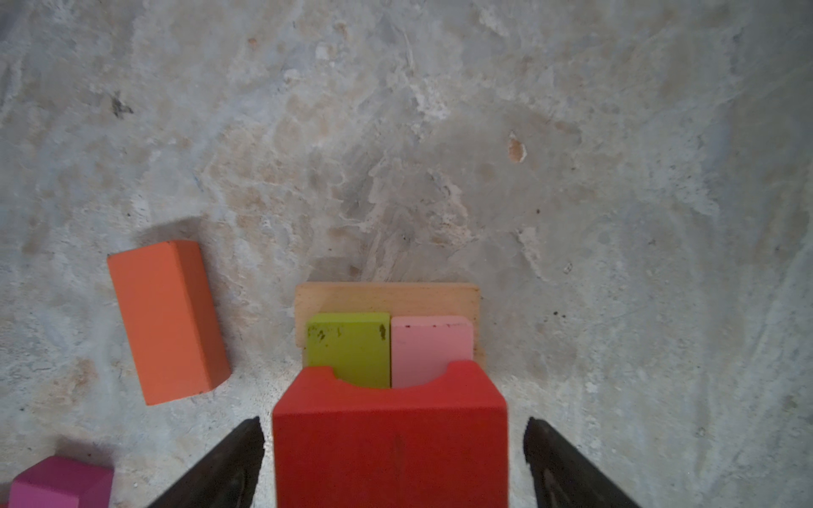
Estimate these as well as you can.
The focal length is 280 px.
Question: If the end effector should aim straight at the magenta cube at x=60, y=482, what in-plane move is needed? Reply in plain English.
Answer: I'd say 144 mm left and 44 mm down.

Question: tcp to the magenta cube at x=60, y=482 along the approach axis, how far
Reply in plain English.
Answer: Approx. 13 mm.

Question: distance left right from fingers to the red notched wooden block at x=368, y=447? Reply in plain English.
Answer: Something like 5 mm left.

